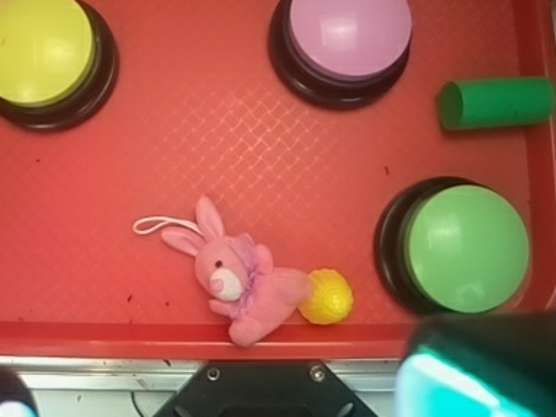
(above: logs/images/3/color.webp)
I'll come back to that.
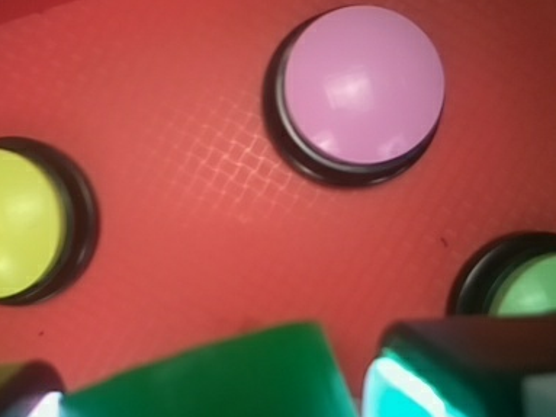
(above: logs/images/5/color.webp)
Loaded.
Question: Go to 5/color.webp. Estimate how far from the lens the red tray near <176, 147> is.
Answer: ~24.9 centimetres

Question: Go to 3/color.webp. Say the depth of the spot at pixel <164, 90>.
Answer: ~30.2 centimetres

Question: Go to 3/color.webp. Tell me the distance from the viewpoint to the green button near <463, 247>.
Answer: ~27.3 centimetres

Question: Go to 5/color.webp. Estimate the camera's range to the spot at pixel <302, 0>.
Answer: ~25.4 centimetres

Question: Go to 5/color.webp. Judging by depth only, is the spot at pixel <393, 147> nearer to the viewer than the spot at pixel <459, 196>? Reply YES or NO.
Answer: YES

